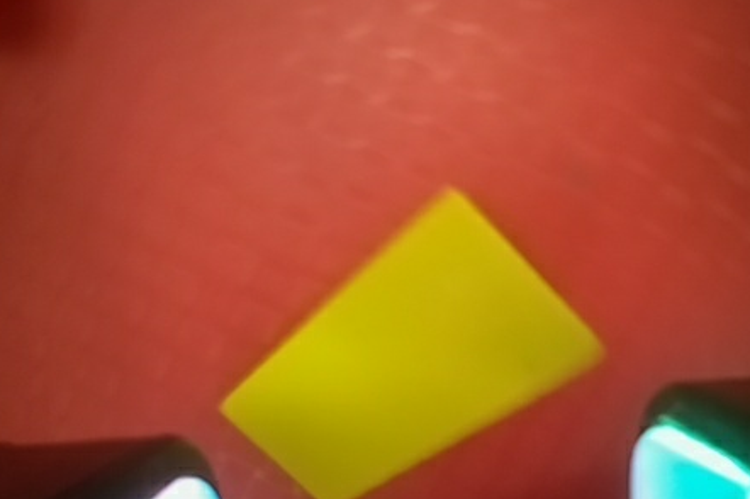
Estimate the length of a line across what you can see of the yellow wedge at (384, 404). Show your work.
Physical span ≈ 6.2 cm
Opposite edges: (300, 484), (530, 266)
Apparent span = √((530 - 300)² + (484 - 266)²) = 317 px
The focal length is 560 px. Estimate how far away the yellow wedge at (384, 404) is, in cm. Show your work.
Depth = focal length × physical span / apparent span = 560 × 6.2 / 317 = 11.0 cm
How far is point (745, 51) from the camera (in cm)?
9.7
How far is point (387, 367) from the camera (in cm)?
10.6
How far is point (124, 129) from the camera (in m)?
0.102
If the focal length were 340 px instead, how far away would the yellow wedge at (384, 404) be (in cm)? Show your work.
Depth = focal length × physical span / apparent span = 340 × 6.2 / 317 = 6.6 cm
